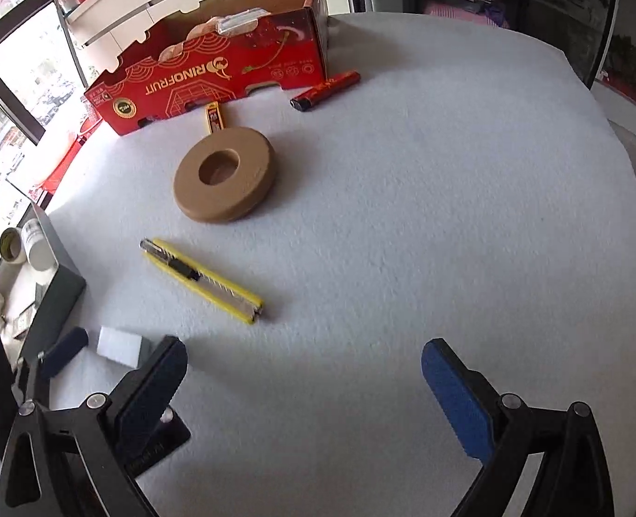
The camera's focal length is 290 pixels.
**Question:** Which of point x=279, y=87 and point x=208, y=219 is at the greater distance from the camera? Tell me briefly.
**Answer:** From the camera's viewpoint, the farther of point x=279, y=87 and point x=208, y=219 is point x=279, y=87.

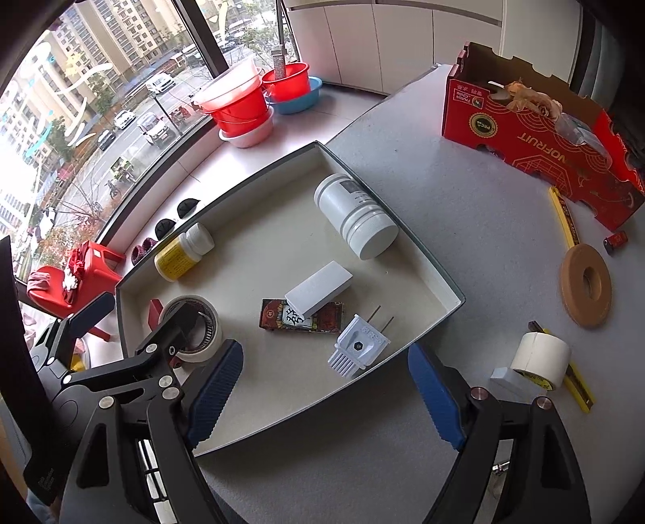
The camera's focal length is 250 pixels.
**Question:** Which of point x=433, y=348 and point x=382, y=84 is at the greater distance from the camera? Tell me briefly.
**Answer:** From the camera's viewpoint, the farther of point x=433, y=348 and point x=382, y=84 is point x=382, y=84.

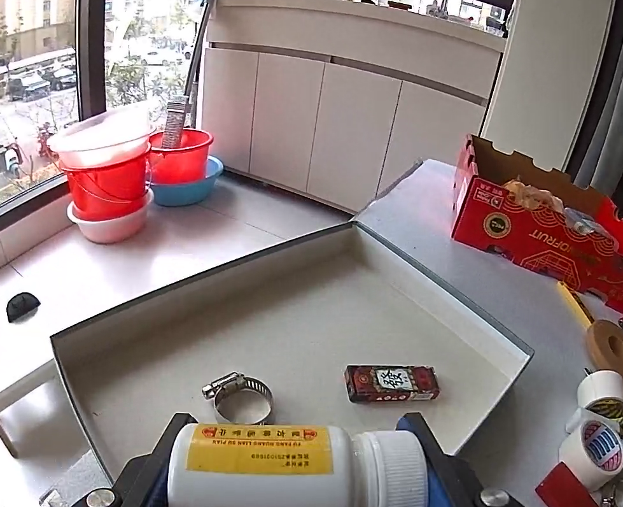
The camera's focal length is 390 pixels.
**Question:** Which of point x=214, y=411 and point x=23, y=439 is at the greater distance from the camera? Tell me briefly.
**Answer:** From the camera's viewpoint, the farther of point x=214, y=411 and point x=23, y=439 is point x=23, y=439.

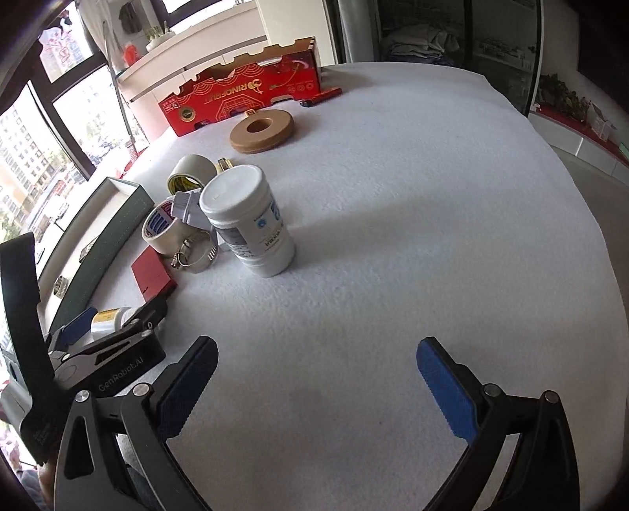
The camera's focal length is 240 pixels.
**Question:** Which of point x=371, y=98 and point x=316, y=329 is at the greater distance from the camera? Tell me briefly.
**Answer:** From the camera's viewpoint, the farther of point x=371, y=98 and point x=316, y=329 is point x=371, y=98.

